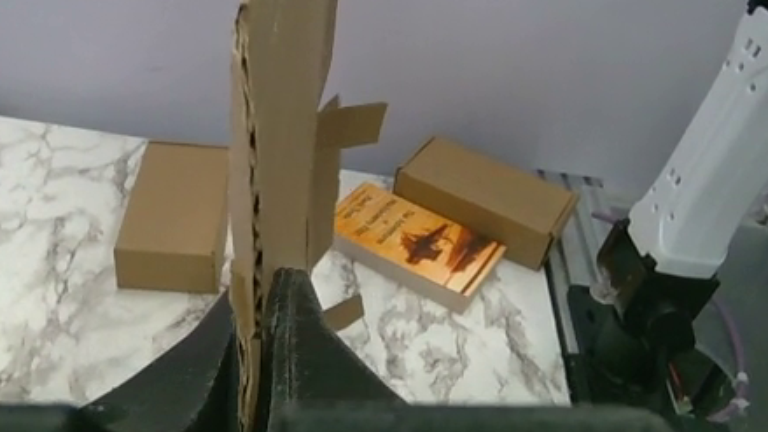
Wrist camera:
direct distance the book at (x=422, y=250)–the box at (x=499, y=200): 10.6 cm.
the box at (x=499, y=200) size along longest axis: 18.0 cm.
